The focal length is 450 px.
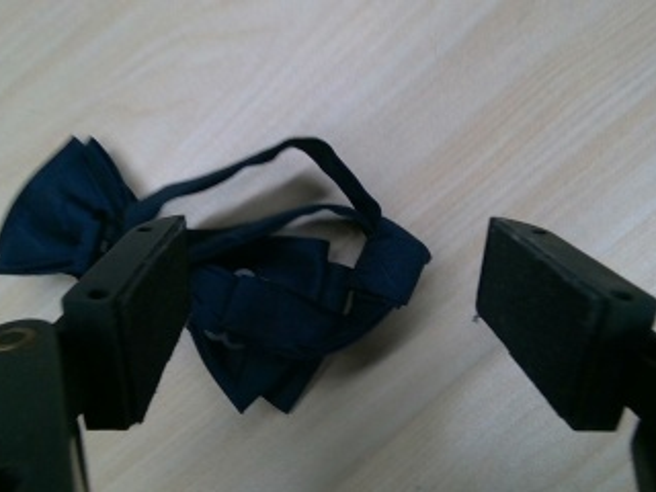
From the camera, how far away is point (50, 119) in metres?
0.16

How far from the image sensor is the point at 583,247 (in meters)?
0.14

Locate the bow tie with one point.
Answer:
[281, 298]

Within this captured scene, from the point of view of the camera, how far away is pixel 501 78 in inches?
5.83

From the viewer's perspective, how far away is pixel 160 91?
0.518 ft

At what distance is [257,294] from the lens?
0.12 m

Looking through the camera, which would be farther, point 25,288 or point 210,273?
point 25,288

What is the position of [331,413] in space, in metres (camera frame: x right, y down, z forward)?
(0.001, 0.051, 0.137)

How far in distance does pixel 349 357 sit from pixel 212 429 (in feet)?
0.16

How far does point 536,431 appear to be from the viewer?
0.432 ft

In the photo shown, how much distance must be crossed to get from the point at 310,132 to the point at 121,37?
3.25 inches

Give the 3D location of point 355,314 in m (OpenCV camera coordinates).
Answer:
(0.008, 0.020, 0.127)

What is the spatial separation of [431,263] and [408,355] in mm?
29

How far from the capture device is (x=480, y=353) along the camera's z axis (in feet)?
0.45

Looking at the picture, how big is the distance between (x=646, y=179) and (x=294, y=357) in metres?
0.12

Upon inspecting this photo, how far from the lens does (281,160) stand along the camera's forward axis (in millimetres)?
150

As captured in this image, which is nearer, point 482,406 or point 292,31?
point 482,406
